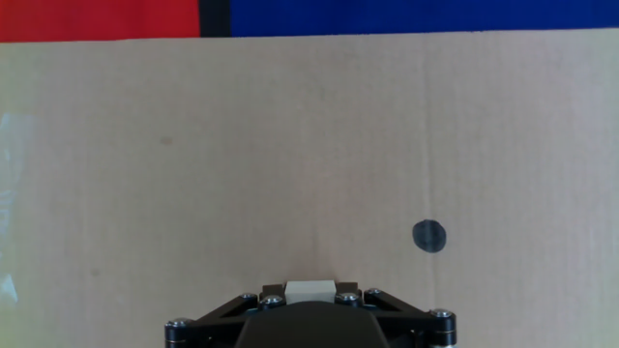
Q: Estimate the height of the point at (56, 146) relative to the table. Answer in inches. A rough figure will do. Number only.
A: 0
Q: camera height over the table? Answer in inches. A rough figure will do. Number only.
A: 11
